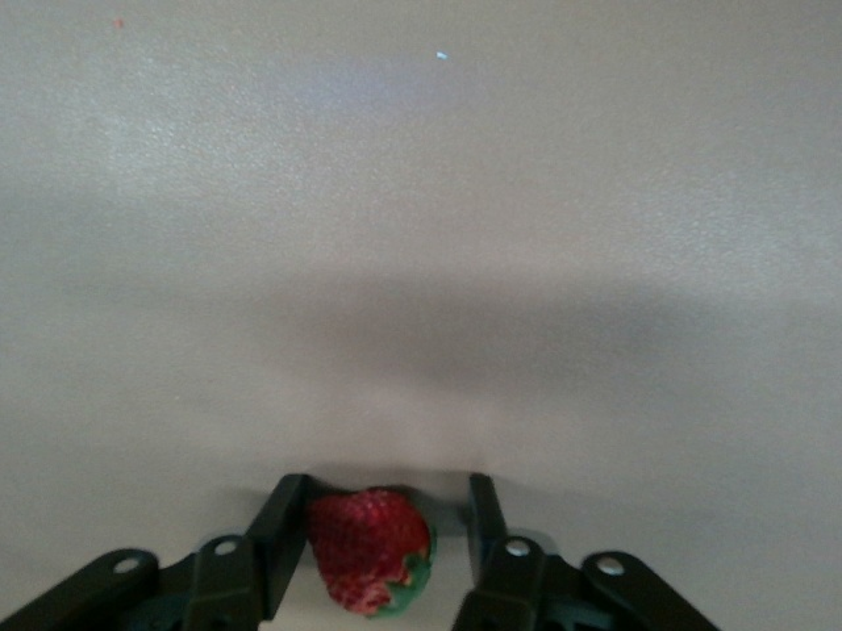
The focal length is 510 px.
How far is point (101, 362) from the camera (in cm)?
14.6
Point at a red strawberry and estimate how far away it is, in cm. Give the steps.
Pixel: (372, 539)
Endpoints: (317, 561), (433, 543)
Span in pixels = √((433 - 317)² + (561 - 543)²) = 117 px
True span ≈ 3.3 cm
Distance from the camera = focal length · true span / span in pixels = 510 · 3.3 / 117 = 14.4 cm
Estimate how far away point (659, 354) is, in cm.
14.9
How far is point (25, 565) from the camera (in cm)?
15.5
